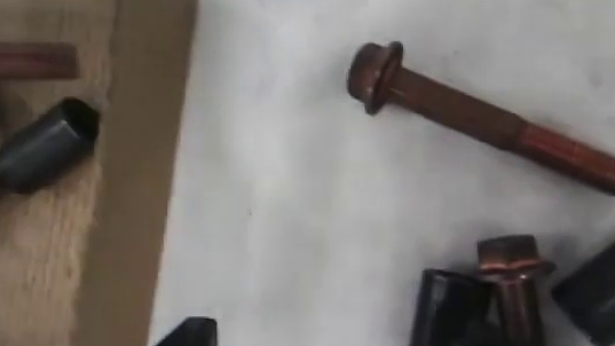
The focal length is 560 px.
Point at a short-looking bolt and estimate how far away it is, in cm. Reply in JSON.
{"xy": [513, 259], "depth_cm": 13.9}
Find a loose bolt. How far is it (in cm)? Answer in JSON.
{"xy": [486, 119], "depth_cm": 14.6}
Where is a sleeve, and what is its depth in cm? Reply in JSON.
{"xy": [442, 338], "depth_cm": 14.1}
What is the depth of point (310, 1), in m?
0.172
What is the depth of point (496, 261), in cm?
13.9
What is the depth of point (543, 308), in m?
0.149
